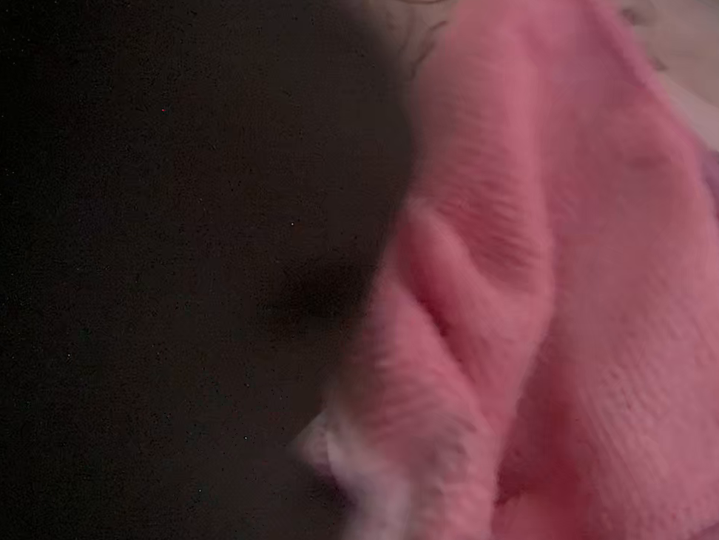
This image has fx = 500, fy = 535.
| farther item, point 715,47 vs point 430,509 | point 715,47 |
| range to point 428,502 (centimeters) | 7.5 |
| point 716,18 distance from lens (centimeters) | 9.7 |
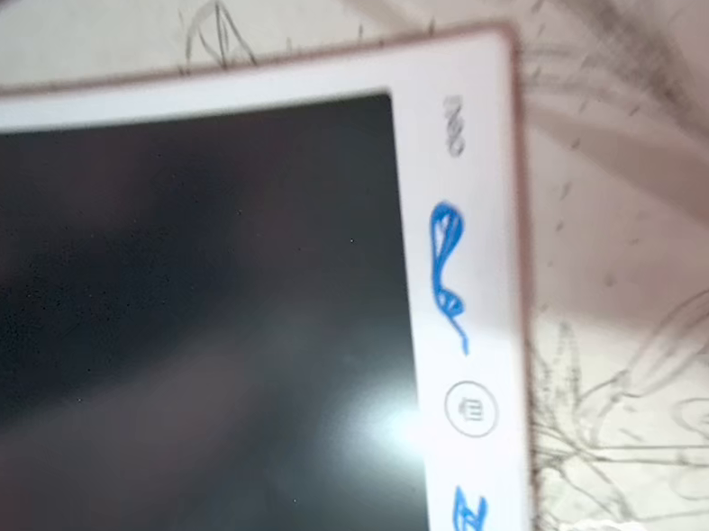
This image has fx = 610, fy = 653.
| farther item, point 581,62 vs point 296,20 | point 296,20 |
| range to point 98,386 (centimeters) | 21.7 |
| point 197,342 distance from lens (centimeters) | 19.0 |
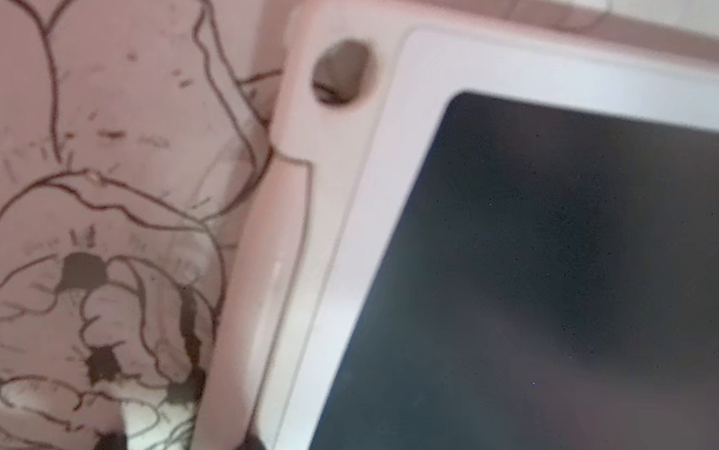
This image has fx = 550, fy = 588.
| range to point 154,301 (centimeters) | 7.9 |
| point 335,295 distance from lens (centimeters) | 9.0 |
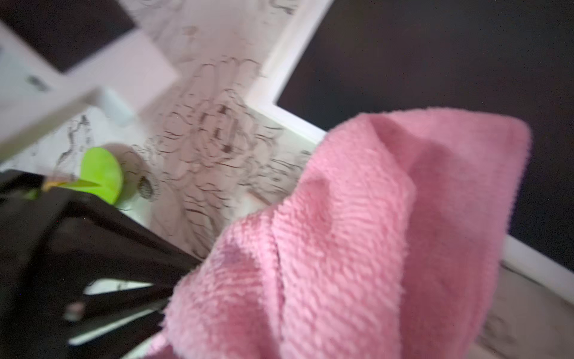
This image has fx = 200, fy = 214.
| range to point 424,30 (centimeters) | 10.2 |
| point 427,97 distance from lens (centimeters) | 9.6 |
